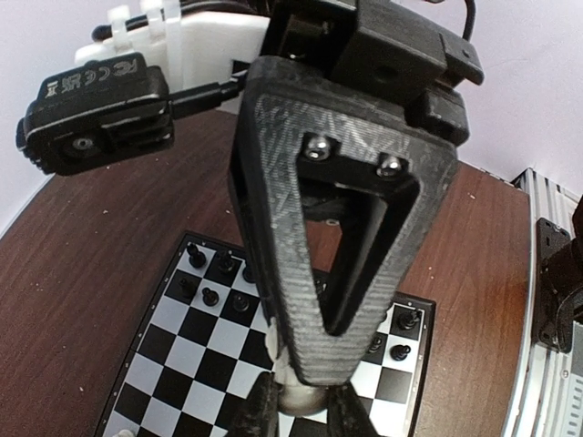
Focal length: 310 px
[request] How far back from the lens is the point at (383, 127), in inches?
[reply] I'd say 3.0 in.
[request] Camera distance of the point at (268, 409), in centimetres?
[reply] 7.3 cm, roughly.
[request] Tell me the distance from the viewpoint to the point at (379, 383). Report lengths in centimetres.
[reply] 24.5 cm, roughly.
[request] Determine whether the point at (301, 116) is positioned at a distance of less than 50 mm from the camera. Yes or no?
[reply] No.
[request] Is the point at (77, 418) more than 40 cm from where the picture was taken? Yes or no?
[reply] No.
